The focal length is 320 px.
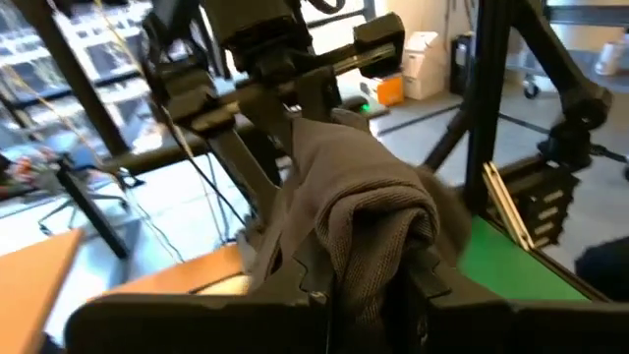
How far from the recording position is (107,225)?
1953mm

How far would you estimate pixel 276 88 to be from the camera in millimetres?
249

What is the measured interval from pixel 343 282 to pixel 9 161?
2234 mm

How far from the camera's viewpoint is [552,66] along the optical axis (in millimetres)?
610

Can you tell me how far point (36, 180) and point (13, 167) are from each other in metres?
0.254

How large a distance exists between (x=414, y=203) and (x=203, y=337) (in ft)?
0.202

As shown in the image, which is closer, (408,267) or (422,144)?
(408,267)

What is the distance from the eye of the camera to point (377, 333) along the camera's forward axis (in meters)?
0.076

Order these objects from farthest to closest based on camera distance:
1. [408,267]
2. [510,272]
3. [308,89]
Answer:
[510,272], [308,89], [408,267]

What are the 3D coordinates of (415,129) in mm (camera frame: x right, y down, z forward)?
(898, -467, 2916)

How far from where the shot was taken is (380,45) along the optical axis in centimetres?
24.3

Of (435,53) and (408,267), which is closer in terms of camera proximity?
(408,267)

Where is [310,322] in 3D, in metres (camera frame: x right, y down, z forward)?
(-0.001, 0.018, 0.041)

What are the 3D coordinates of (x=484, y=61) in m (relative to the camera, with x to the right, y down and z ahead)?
(0.234, -0.166, 0.442)

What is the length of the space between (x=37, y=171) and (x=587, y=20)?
10.809 ft

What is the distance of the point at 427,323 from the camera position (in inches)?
2.32

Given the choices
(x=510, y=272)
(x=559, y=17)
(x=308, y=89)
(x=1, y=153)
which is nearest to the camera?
(x=308, y=89)

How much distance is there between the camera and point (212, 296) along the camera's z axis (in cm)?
3.6

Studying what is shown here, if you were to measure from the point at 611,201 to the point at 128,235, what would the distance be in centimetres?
299.1

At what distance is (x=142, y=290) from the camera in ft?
2.004

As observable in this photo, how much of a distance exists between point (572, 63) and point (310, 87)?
2.081 feet

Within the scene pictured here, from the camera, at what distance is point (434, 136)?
2.735m
